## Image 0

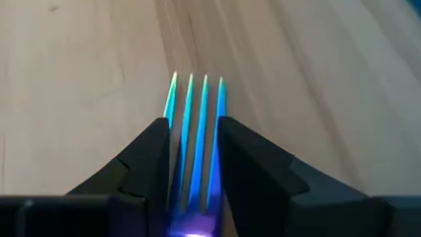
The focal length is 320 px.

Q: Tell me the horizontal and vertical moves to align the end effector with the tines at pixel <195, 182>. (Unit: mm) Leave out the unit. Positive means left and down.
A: [+1, +17]
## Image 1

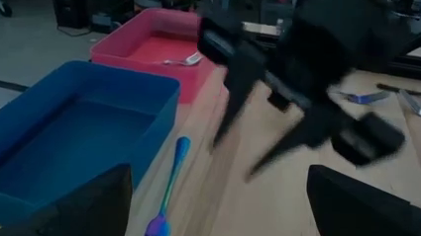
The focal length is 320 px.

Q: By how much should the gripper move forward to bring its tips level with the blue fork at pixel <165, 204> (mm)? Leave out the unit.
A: 210
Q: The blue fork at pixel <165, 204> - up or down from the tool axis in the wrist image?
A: down
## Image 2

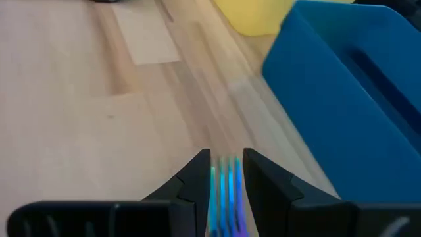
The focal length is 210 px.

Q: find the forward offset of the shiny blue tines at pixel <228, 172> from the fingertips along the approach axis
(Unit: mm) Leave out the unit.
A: 31
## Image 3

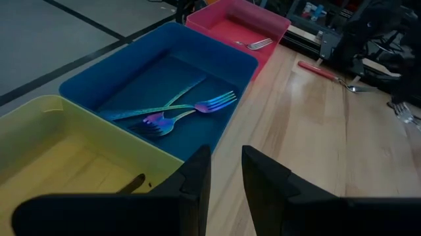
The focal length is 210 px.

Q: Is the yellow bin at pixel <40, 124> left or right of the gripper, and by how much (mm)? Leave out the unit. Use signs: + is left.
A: +197
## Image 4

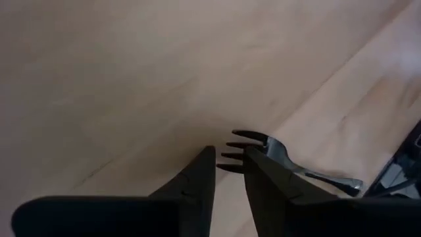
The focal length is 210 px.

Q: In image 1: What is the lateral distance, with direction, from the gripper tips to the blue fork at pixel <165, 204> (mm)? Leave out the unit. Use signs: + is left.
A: +49
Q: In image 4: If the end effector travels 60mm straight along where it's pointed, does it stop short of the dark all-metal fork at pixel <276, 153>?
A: No.
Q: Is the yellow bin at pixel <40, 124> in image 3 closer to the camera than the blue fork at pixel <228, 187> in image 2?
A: No.
